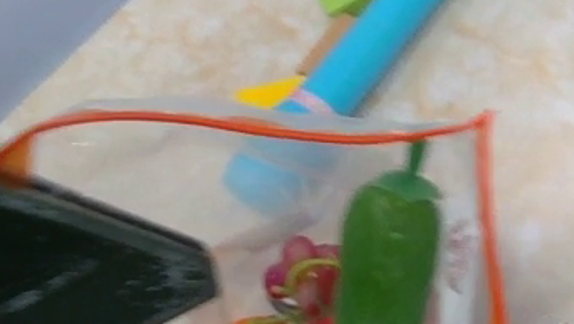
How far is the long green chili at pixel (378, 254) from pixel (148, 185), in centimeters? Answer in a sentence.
Measured point to point, the long green chili at pixel (378, 254) and pixel (148, 185) are 30.0 centimeters apart.

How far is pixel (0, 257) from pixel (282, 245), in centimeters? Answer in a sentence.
Measured point to point, pixel (0, 257) and pixel (282, 245) are 27.0 centimeters apart.

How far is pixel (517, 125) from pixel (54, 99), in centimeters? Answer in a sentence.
Measured point to point, pixel (517, 125) and pixel (54, 99) are 34.1 centimeters apart.

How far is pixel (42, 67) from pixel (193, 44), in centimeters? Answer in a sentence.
Measured point to point, pixel (42, 67) and pixel (193, 44) are 16.2 centimeters apart.

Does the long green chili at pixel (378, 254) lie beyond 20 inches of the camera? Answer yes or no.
no

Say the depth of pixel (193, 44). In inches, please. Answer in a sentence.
From where the picture was taken, pixel (193, 44) is about 21.2 inches away.

